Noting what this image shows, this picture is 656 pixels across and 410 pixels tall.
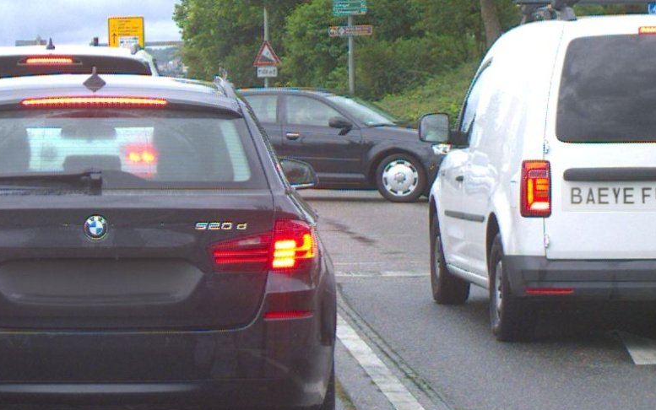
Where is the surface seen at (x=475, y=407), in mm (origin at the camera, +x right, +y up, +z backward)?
(664, -910, -13188)

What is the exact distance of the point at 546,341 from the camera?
612 inches

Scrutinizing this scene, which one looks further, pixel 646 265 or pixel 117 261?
pixel 646 265

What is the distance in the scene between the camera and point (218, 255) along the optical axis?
10.3 m

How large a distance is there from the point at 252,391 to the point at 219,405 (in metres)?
0.14

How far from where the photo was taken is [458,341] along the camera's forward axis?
1665 centimetres

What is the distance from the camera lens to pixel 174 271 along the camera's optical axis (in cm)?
1026

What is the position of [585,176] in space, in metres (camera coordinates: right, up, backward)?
(1.36, 0.15, -15.49)

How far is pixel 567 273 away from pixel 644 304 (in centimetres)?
43

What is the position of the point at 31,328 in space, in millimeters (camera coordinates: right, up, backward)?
(-1050, -438, -10249)

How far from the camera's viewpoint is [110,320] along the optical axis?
403 inches

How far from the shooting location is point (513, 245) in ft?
54.4

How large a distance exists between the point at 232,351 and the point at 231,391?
141 millimetres

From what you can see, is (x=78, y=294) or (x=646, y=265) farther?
(x=646, y=265)

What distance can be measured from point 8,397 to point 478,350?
249 inches

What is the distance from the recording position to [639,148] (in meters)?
15.4

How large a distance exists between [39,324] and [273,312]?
83cm

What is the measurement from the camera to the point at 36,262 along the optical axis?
1019 cm

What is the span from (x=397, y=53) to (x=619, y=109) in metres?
50.9

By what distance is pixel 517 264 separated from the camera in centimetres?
1646

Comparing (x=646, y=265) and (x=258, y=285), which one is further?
(x=646, y=265)
